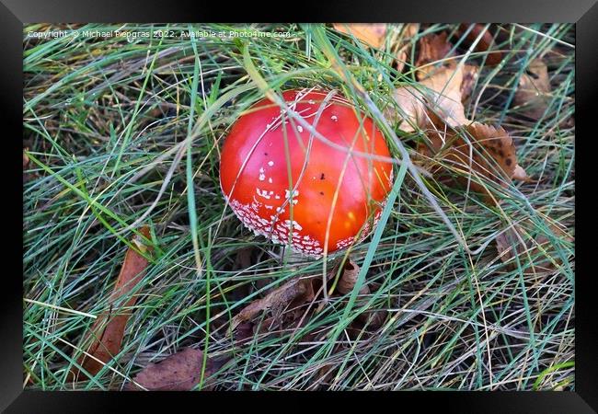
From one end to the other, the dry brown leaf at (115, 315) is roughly 94 millimetres.
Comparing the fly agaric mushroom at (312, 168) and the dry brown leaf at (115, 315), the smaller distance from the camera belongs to the fly agaric mushroom.
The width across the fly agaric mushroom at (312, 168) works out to 83 millimetres.
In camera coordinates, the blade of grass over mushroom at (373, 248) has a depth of 323 millimetres.
